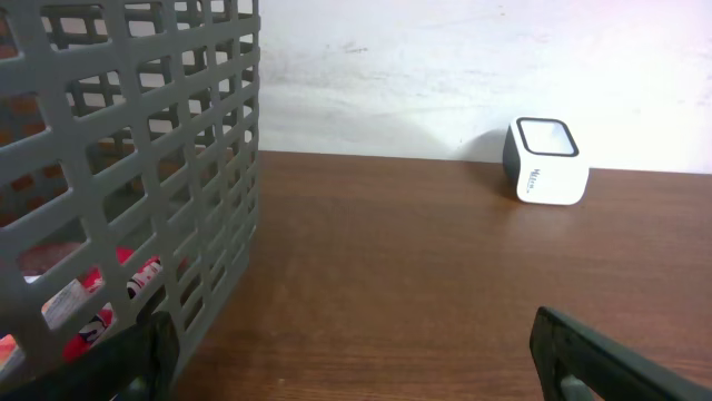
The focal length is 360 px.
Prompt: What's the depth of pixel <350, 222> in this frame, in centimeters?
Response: 44.1 centimetres

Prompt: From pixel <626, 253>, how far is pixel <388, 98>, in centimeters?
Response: 38.1 centimetres

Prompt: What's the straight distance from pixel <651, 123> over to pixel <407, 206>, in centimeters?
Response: 43.3 centimetres

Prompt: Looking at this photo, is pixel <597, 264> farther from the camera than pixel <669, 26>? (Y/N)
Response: N

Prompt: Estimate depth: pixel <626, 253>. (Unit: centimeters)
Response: 40.6 centimetres

